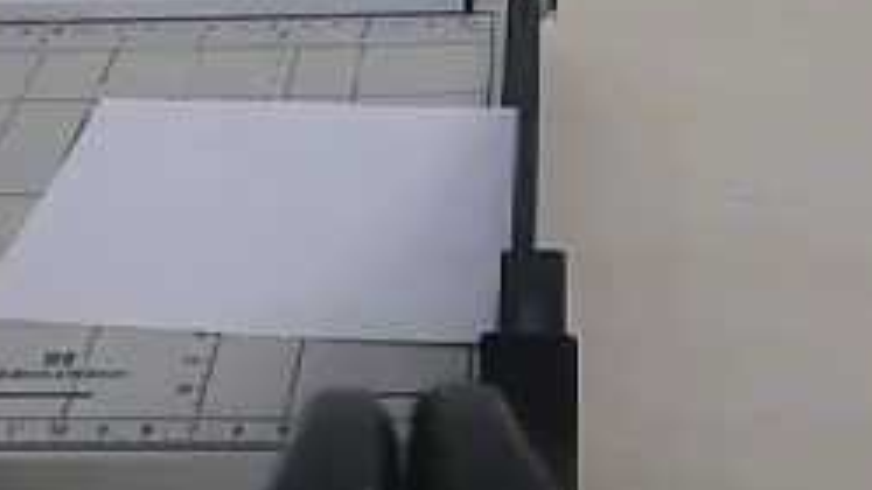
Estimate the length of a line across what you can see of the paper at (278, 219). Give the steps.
Real size ≈ 12.7 cm
Edges: (33, 210), (509, 228)
Apparent size = √((509 - 33)² + (228 - 210)²) = 476 px
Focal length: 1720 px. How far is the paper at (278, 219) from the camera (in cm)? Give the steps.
Distance from the camera = focal length · real size / apparent size = 1720 · 12.7 / 476 = 45.9 cm
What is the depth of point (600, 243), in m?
0.495
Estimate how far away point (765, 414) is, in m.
0.427
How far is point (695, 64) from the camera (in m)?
0.583
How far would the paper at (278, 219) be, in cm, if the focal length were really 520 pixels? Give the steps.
Distance from the camera = focal length · real size / apparent size = 520 · 12.7 / 476 = 13.9 cm
